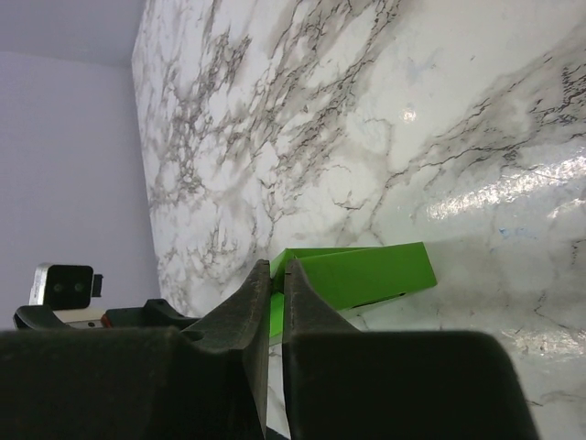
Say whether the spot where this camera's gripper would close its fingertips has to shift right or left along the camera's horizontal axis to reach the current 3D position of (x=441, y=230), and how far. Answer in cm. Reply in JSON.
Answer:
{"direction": "right", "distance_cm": 8.1}

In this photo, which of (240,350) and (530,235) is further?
(530,235)

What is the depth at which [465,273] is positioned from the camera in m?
0.17

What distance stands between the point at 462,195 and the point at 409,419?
0.535ft

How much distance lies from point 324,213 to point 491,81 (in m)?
0.14

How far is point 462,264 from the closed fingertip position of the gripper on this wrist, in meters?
0.09

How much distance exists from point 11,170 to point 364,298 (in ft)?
2.67

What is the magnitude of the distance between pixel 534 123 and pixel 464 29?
0.186 ft

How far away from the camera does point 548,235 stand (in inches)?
5.64

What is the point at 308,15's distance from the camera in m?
0.26

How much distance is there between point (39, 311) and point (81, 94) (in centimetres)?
70.1

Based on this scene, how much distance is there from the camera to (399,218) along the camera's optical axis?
0.21m

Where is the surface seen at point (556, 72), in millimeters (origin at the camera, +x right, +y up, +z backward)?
(100, 57, -137)

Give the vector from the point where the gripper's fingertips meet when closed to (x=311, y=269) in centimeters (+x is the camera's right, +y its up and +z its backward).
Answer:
(1.3, 0.0, -0.2)

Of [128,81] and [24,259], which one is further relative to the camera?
[128,81]

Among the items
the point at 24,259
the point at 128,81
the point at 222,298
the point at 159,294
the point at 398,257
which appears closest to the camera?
the point at 398,257

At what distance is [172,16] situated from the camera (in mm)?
542

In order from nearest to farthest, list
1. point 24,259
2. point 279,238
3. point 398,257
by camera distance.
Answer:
point 398,257
point 279,238
point 24,259

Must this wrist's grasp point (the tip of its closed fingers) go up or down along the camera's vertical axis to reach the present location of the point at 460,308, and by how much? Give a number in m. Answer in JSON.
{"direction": "down", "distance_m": 0.024}

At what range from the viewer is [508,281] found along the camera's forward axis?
15.8 centimetres

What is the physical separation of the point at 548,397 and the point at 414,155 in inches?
4.94

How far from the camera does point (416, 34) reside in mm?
187

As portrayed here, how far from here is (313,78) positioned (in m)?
0.26

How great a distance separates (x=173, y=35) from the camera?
1.789 ft

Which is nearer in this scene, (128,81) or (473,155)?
(473,155)

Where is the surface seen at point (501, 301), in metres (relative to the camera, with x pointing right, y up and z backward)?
(0.093, -0.036, -0.161)

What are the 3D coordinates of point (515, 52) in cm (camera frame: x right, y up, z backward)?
(9.2, 7.0, -14.8)
